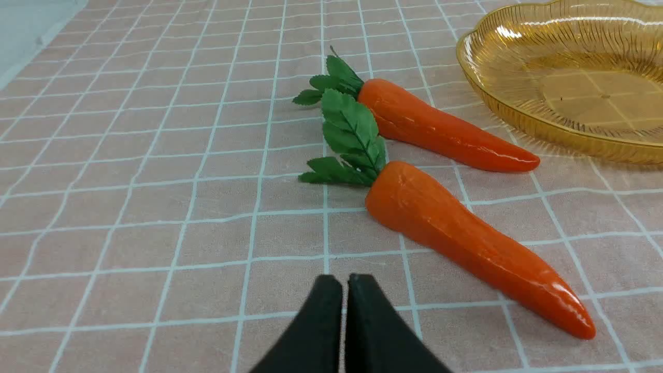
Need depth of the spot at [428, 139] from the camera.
around 35.3 cm
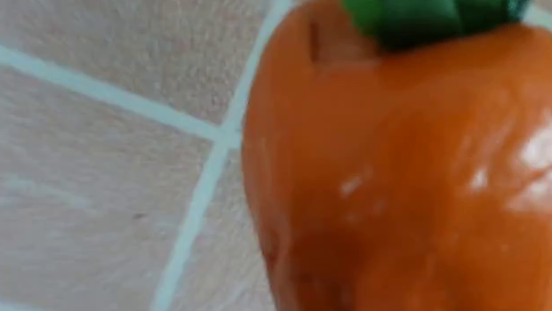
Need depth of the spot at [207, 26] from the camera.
around 12.7 cm
